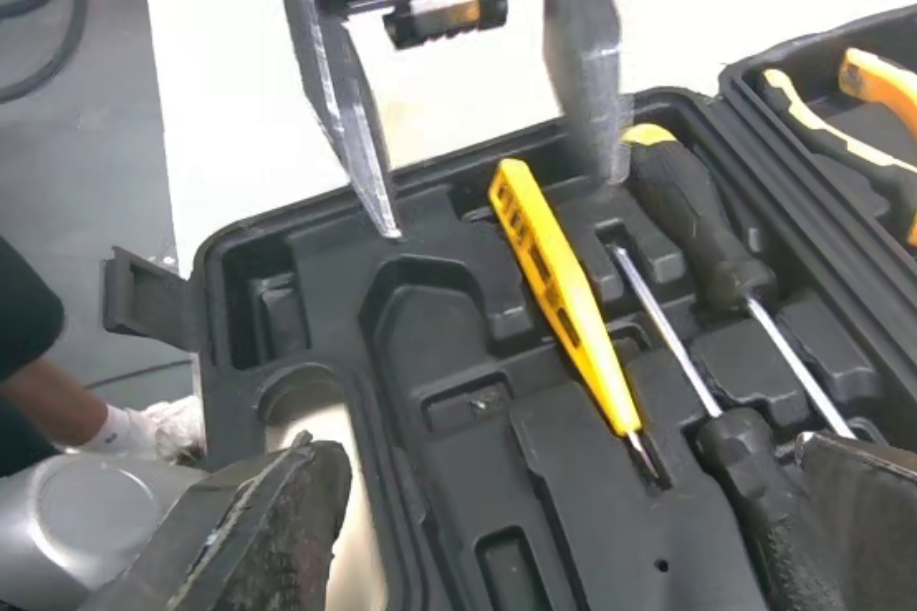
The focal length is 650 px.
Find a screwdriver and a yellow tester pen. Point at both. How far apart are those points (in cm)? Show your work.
Screwdriver: pixel (671, 182), depth ≈ 21.0 cm
Yellow tester pen: pixel (547, 257), depth ≈ 19.5 cm
Gap in the image plane ≈ 4.9 cm
Depth gap = 21.0 - 19.5 = 1.5 cm
Total distance = √(gap in the image plane² + depth gap²) = √(4.9² + 1.5²) = 5.1 cm
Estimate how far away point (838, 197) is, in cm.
19.7
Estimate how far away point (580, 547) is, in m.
0.159
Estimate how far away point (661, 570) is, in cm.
15.5
